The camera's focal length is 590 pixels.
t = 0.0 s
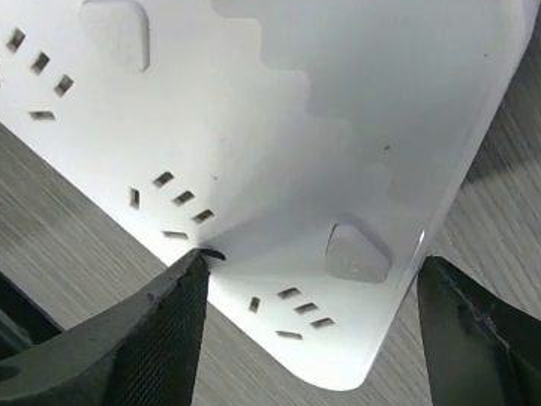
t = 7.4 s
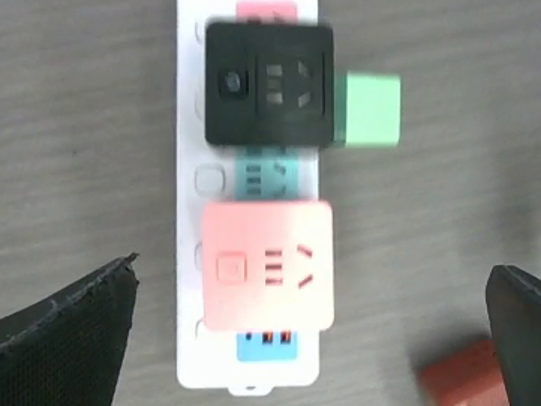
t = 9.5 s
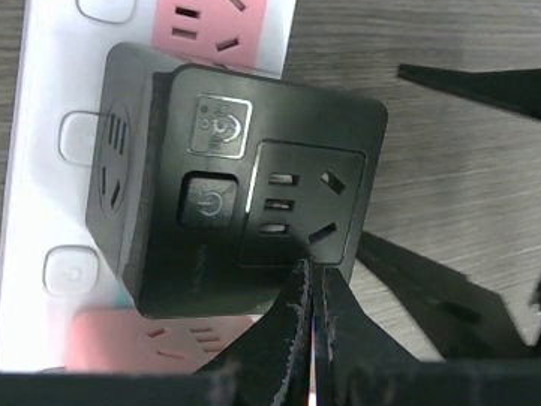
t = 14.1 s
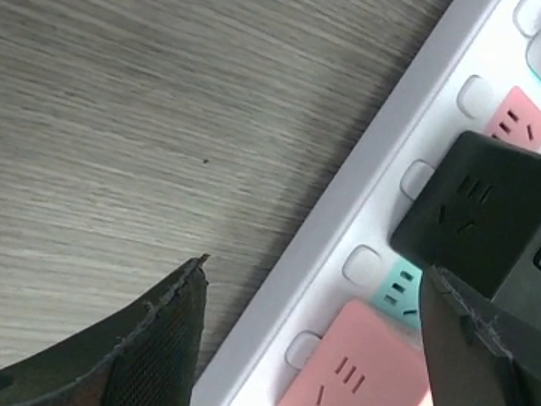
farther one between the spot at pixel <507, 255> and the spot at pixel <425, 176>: the spot at pixel <425, 176>
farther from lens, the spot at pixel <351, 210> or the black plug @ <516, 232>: the spot at pixel <351, 210>
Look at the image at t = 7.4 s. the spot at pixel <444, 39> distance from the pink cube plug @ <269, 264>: 19 cm
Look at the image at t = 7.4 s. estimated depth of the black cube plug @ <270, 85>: 27 cm
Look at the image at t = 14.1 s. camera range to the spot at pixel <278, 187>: 25 cm
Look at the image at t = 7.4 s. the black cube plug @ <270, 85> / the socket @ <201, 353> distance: 15 cm
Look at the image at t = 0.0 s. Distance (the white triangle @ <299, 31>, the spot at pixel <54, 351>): 6 cm
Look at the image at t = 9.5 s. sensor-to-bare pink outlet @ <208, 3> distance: 18 cm
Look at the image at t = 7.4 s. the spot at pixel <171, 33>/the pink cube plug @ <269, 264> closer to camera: the pink cube plug @ <269, 264>
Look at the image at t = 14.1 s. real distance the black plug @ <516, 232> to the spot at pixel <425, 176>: 5 cm
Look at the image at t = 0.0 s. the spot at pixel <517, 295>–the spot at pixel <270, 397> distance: 11 cm
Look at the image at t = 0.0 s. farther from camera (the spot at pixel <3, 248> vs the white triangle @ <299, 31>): the spot at pixel <3, 248>
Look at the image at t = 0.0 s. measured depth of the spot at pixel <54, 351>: 9 cm
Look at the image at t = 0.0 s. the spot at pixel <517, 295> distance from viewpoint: 17 cm
